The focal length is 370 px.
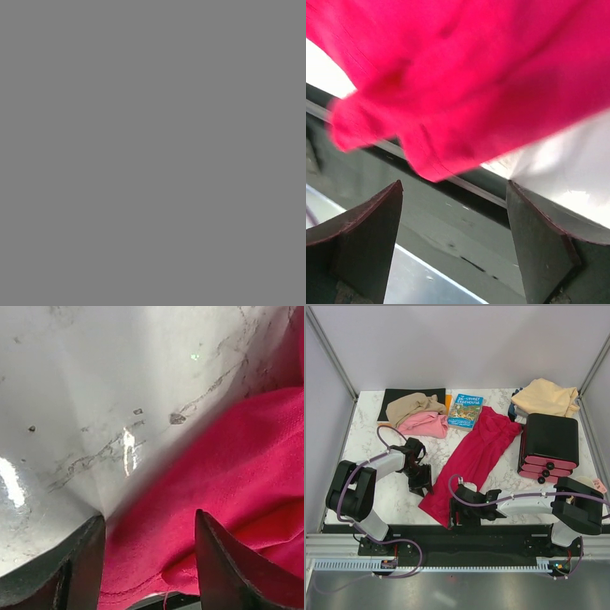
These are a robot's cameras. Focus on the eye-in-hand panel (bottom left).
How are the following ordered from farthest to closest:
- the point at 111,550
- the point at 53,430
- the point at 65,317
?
the point at 111,550
the point at 53,430
the point at 65,317

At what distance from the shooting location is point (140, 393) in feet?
0.344

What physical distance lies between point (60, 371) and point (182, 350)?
33 millimetres

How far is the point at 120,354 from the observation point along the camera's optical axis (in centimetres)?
9.3

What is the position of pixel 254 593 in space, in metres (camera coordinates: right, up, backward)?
(0.020, -0.026, -0.069)

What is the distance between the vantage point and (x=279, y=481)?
156 millimetres

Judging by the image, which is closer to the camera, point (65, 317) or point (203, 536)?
point (65, 317)

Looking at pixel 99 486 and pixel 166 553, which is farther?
pixel 166 553

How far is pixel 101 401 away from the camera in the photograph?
103 mm

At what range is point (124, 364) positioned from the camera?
9.6 cm

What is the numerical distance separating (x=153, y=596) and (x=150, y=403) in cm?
17.4

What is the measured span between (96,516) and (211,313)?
0.084m

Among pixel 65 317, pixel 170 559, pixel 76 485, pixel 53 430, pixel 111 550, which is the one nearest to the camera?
pixel 65 317

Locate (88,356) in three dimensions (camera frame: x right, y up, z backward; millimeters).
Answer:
(-16, 25, -91)

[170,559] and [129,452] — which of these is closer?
[129,452]

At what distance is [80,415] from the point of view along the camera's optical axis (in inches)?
4.09

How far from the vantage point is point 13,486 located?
0.382 feet

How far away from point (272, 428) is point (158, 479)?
0.046m

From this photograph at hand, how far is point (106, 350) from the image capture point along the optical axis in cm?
9.1

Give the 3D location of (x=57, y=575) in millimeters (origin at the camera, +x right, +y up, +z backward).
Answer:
(-22, -27, -82)

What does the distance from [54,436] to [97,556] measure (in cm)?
4.7

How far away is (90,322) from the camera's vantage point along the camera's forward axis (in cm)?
8.4

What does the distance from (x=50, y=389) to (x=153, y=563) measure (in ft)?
0.349
